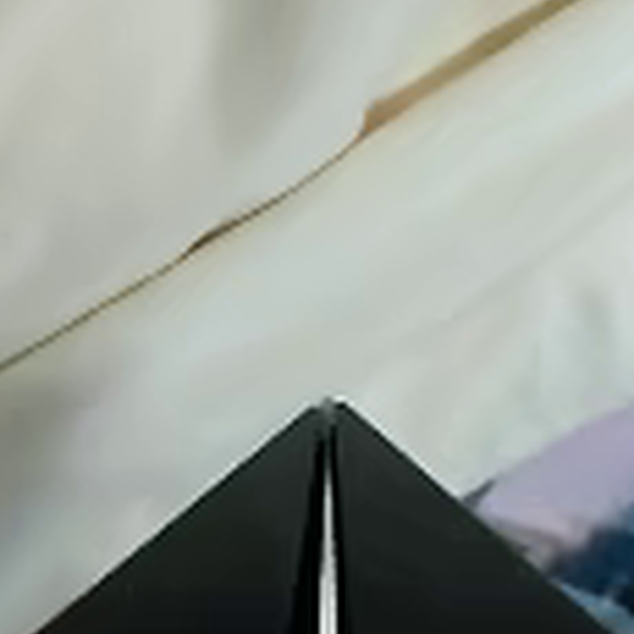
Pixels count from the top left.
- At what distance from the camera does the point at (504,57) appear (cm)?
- 26 cm
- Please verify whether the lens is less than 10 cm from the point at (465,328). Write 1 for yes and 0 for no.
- 0
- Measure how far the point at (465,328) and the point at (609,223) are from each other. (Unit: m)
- 0.04 m
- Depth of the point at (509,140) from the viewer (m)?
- 0.26 m
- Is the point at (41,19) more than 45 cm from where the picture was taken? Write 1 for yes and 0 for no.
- 0
